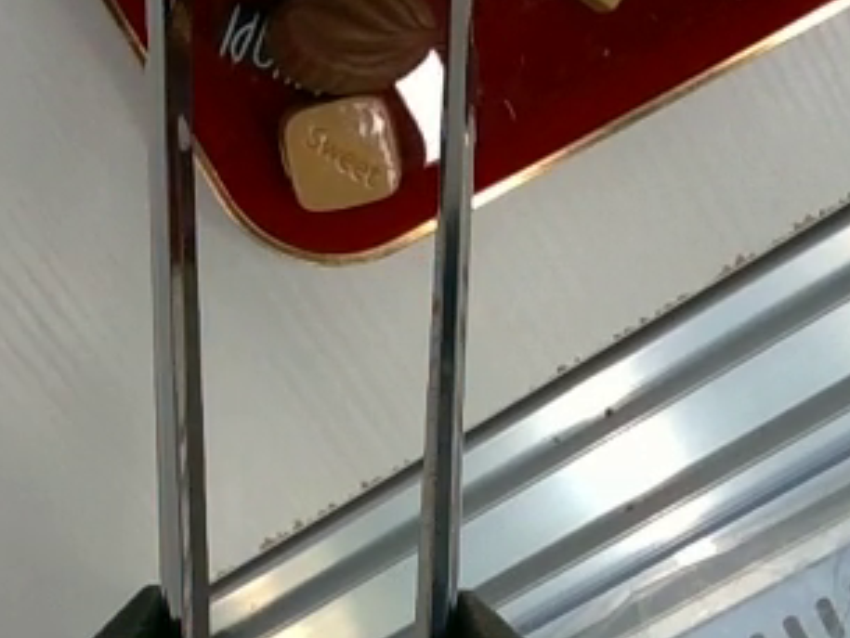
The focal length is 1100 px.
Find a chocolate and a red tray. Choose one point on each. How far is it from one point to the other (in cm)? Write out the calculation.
Chocolate: pixel (349, 32), depth ≈ 22.7 cm
Red tray: pixel (567, 73), depth ≈ 24.7 cm
Difference across the image ≈ 5.0 cm
Depth difference = 24.7 − 22.7 = 2.0 cm
Total distance = √(difference across the image² + depth difference²) = √(5.0² + 2.0²) = 5.4 cm
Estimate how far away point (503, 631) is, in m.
0.126
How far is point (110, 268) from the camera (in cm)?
26.7
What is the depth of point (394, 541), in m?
0.305
